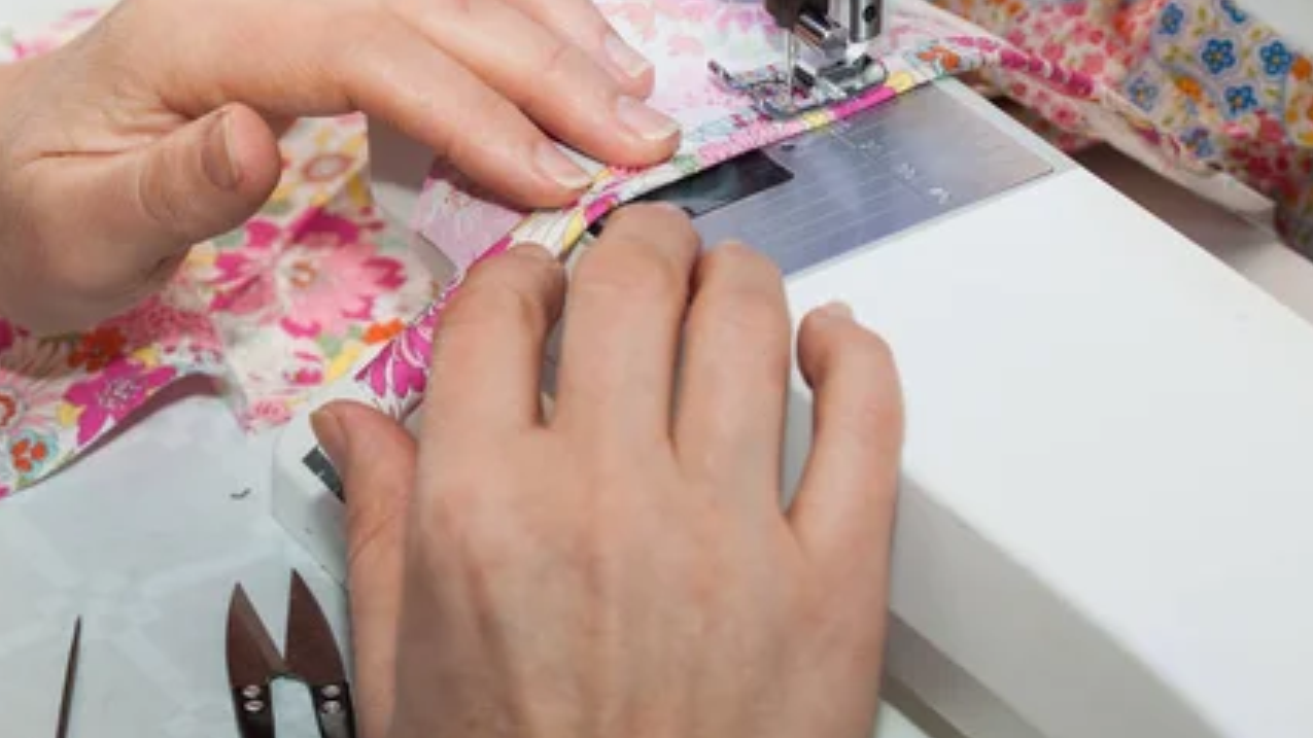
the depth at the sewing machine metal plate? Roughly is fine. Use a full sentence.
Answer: The distance between the lens and the sewing machine metal plate is 33 in.
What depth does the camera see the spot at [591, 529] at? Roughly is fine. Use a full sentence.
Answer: The spot at [591, 529] has a depth from the camera of 29 in.
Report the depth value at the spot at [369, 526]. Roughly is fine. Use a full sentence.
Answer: In this image, the depth of the spot at [369, 526] is roughly 31 in.
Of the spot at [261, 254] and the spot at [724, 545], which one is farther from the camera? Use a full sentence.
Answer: Between the spot at [724, 545] and the spot at [261, 254], the one lying at greater depth is the spot at [261, 254].
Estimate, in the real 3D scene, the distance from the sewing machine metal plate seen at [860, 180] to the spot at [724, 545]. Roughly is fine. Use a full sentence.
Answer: From the sewing machine metal plate seen at [860, 180] to the spot at [724, 545] it is 5 in.
